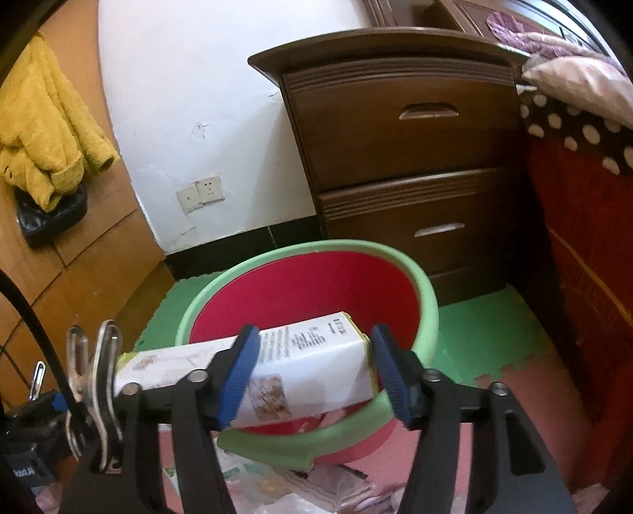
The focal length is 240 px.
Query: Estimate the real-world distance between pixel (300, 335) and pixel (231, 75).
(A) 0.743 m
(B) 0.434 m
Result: A
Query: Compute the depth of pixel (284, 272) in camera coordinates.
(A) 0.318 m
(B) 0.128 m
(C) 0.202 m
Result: A
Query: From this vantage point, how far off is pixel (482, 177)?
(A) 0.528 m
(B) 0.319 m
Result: B
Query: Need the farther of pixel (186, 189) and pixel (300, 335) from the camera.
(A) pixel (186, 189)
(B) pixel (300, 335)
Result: A
